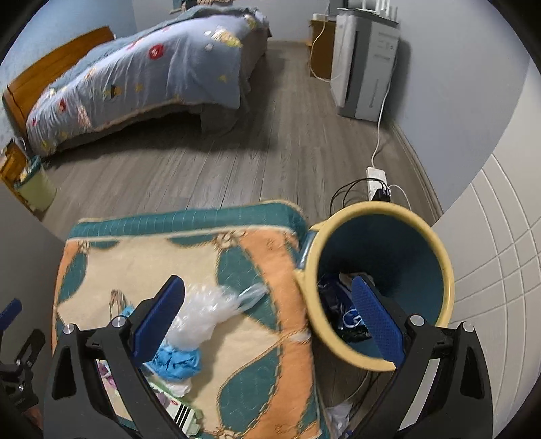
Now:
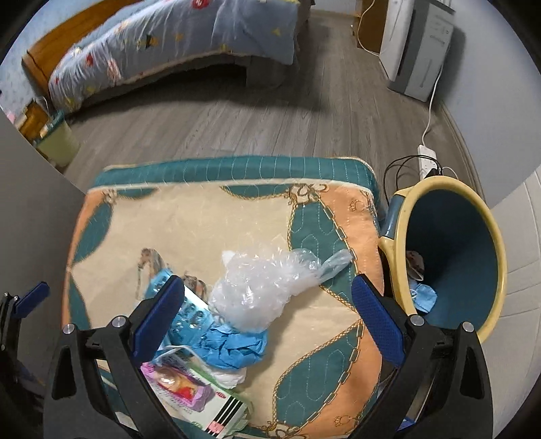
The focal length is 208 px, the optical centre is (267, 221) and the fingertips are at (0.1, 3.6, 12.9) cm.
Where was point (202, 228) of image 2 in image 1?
[154, 273]
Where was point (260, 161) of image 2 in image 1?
[193, 215]
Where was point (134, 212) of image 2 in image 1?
[103, 261]
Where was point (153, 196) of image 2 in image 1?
[116, 247]
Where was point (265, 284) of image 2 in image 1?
[190, 314]
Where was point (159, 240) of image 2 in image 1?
[123, 283]
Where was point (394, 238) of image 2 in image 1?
[304, 270]
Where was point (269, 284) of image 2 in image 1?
[194, 313]
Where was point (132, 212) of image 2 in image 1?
[101, 262]
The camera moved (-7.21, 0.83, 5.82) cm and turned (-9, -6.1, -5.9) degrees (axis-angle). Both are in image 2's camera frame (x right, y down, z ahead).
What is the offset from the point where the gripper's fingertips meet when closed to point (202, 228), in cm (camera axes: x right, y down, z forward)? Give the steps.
Same point in image 1: (154, 273)
Lens distortion: too large to triangulate
Depth: about 26.1 cm
Right of the camera: about -8.4 cm
Down from the camera: about 1.0 cm
From the fingertips = (right, down, depth) - fingertips = (-8.4, 1.0, 26.1) - (0.1, 3.6, 12.9) = (-8.5, -2.6, 13.2) cm
Between the fingers? no
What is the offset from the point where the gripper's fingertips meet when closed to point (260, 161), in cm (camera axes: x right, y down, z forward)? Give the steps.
Same point in image 1: (193, 215)
Lens distortion: too large to triangulate
Depth: about 27.3 cm
Right of the camera: about -1.0 cm
Down from the camera: about -8.1 cm
From the fingertips = (right, down, depth) - fingertips = (-1.0, -8.1, 27.3) - (0.1, 3.6, 12.9) = (-1.1, -11.7, 14.4) cm
Between the fingers? no
